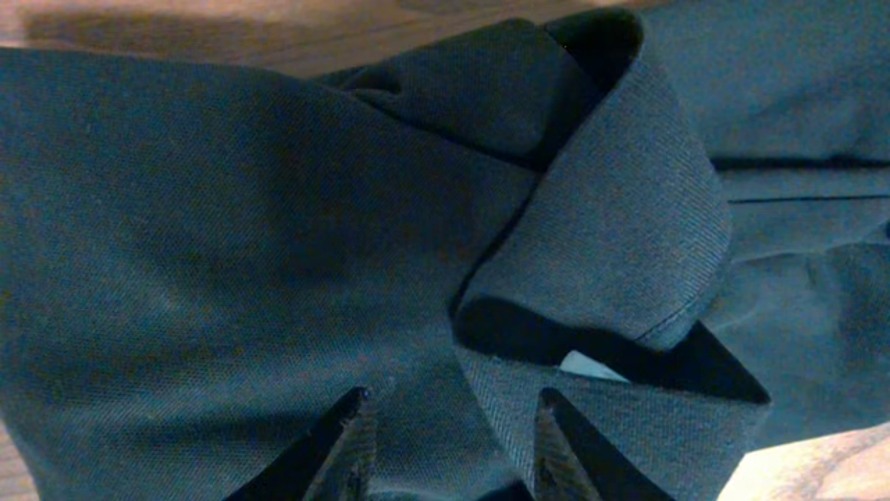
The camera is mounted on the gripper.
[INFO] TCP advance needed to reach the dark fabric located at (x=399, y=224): 6.0 centimeters
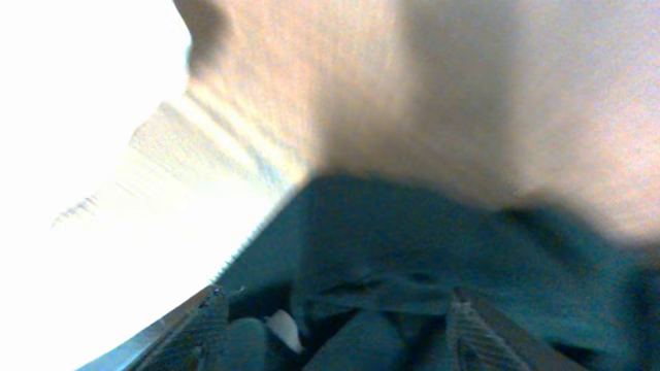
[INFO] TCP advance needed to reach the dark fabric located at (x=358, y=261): 7.9 centimeters
